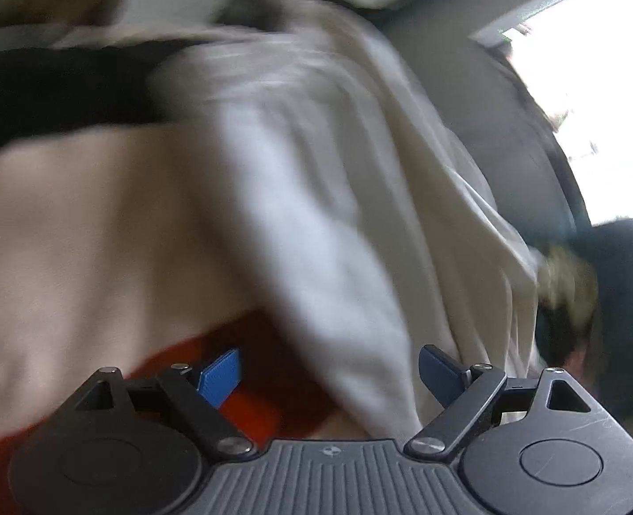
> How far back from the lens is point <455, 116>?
It's 153.5 cm away.
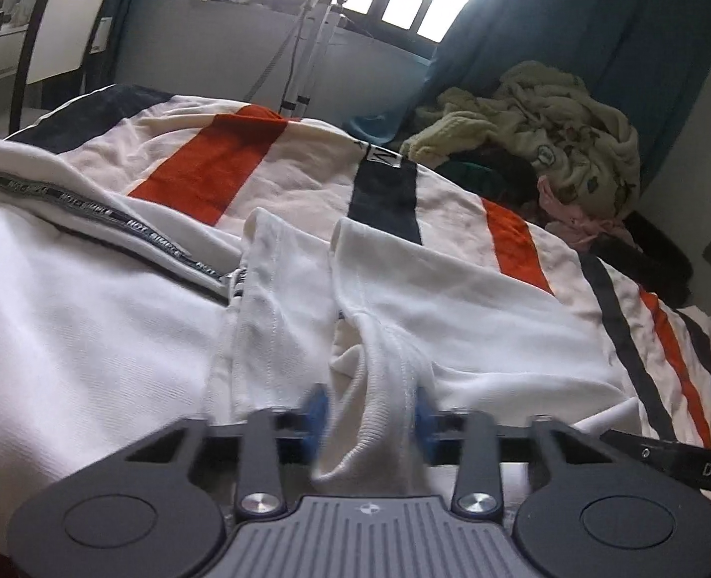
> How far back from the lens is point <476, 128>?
It's 128.6 cm away.
